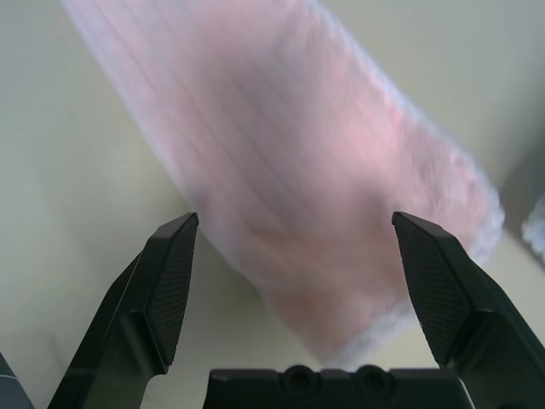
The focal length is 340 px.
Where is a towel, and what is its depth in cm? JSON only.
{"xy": [277, 127], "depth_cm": 18.1}
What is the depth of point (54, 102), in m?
0.198
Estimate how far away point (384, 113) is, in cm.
17.6
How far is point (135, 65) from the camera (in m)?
0.193
